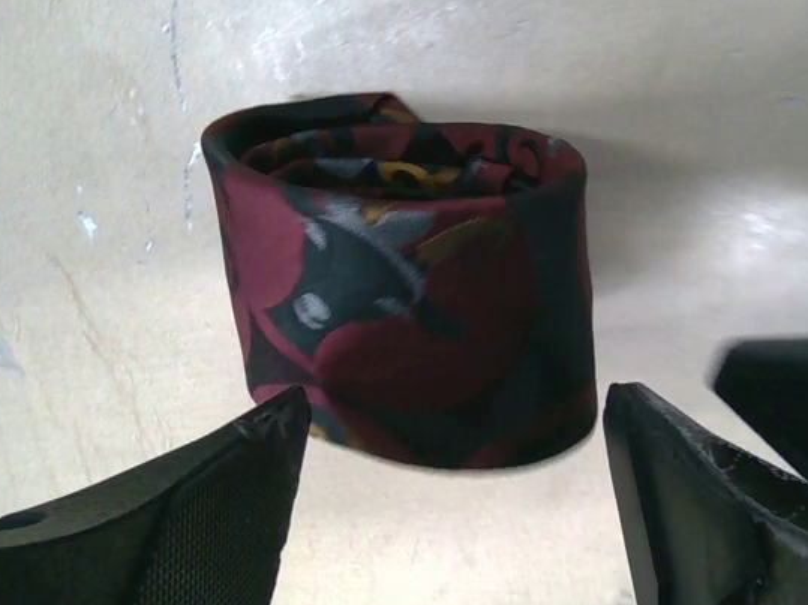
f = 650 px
Q1. Do you know how wide the dark maroon patterned fabric necktie is (meters)?
A1. 0.085 meters

